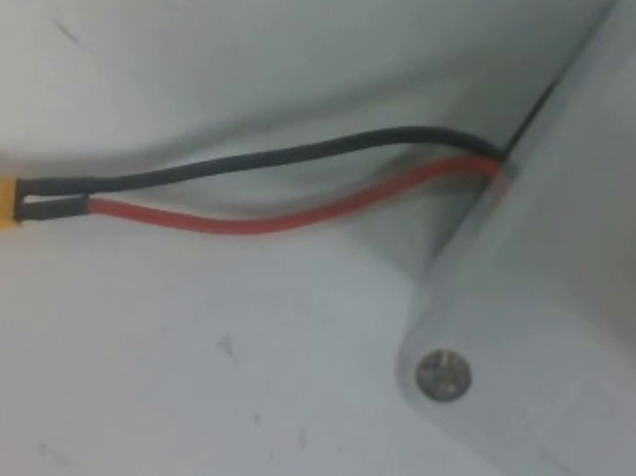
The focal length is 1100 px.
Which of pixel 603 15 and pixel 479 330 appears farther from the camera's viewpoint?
pixel 603 15

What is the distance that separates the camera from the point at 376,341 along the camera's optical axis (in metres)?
0.218

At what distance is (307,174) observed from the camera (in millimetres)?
215

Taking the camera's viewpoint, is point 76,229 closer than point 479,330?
No

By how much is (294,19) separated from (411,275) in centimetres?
5.4

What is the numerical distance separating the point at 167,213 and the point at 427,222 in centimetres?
5.1

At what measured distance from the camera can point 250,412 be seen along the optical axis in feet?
0.738

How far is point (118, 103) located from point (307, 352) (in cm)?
6.1

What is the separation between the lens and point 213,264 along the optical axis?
0.221 meters

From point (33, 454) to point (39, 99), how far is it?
7.3cm

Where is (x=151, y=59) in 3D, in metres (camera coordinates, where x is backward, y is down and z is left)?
(-0.216, -0.035, 0.032)

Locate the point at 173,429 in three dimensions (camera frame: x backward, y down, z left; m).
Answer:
(-0.228, 0.039, 0.029)

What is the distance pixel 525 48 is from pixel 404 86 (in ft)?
0.078

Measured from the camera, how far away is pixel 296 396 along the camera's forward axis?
0.223m

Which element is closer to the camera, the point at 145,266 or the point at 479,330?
the point at 479,330

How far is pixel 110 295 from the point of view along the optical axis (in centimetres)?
22.5

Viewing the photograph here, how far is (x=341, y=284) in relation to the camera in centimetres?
21.7

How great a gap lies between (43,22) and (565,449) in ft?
0.433

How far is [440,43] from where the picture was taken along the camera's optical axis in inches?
8.10

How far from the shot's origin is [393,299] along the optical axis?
216 millimetres

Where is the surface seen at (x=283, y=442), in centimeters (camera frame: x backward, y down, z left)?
(-22.5, 4.1, 0.7)
